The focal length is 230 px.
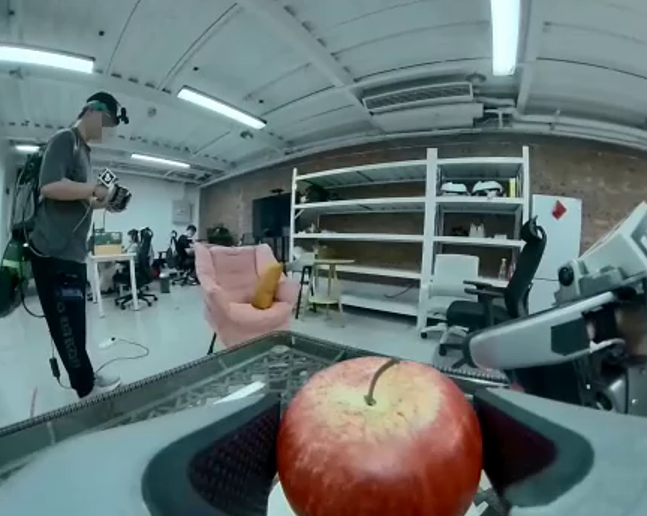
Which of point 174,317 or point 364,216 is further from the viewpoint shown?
point 364,216

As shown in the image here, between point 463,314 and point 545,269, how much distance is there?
1.263 m

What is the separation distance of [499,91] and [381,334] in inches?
129.87

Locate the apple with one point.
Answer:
(378, 455)

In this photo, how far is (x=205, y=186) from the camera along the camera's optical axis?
6.639 metres

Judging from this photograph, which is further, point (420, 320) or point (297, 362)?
point (420, 320)

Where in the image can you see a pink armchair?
(244, 305)

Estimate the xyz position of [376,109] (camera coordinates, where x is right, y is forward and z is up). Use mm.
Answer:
(590, 2634, 1927)

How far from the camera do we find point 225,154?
526.2cm

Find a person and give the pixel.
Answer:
(66, 259)

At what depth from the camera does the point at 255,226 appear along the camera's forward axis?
4.497 meters

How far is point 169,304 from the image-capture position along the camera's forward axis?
11.119 ft

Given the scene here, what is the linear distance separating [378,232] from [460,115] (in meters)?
1.971

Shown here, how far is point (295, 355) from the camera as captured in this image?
0.416m

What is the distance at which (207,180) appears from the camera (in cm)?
643.0

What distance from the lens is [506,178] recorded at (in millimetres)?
2160

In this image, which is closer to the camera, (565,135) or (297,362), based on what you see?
(297,362)

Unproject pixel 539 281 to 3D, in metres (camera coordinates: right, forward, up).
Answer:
(2.117, 1.587, -0.187)

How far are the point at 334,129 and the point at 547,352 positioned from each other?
4.439 metres

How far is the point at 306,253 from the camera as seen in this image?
3423 mm
